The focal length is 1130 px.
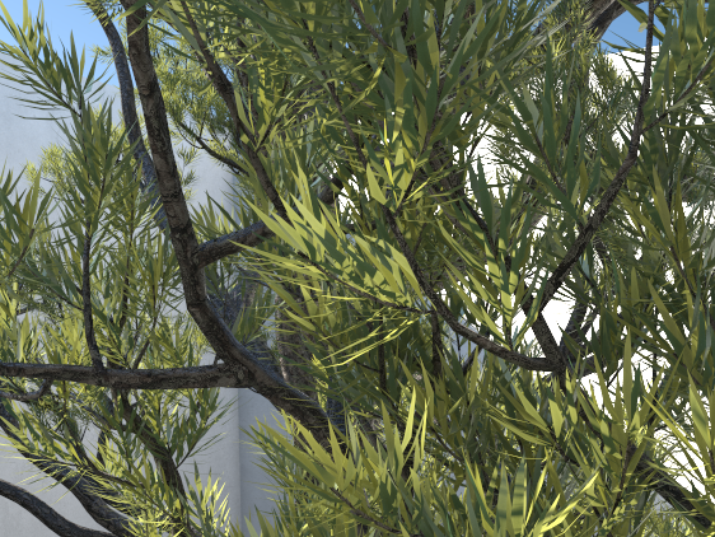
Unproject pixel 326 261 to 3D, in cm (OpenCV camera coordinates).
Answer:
(-1, 0, 54)

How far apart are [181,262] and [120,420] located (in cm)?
16

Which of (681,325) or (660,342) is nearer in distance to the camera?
(660,342)

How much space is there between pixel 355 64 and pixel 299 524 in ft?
1.06

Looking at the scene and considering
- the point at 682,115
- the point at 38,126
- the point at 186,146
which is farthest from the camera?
the point at 186,146

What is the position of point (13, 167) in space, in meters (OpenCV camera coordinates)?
(-1.48, -0.43, 5.06)

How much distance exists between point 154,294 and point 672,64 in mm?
288

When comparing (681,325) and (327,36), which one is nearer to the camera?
(327,36)

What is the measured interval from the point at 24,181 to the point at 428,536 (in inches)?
198

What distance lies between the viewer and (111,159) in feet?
1.53

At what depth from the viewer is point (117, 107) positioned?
5.62 meters

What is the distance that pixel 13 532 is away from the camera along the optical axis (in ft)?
15.9

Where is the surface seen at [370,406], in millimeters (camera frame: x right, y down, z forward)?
(5, 48, 389)

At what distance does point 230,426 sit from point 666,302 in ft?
19.2

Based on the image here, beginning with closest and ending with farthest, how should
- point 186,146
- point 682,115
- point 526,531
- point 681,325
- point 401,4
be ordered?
point 401,4 → point 526,531 → point 682,115 → point 681,325 → point 186,146

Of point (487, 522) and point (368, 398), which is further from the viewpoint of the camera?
point (368, 398)

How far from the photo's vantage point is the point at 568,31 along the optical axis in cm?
159

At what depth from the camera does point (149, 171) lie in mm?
2171

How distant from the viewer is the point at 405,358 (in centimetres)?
38

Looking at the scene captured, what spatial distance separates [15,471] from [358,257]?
16.1 feet

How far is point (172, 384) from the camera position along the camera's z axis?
1.52 feet

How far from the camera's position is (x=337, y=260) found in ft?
0.91

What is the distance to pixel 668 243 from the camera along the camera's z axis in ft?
0.97
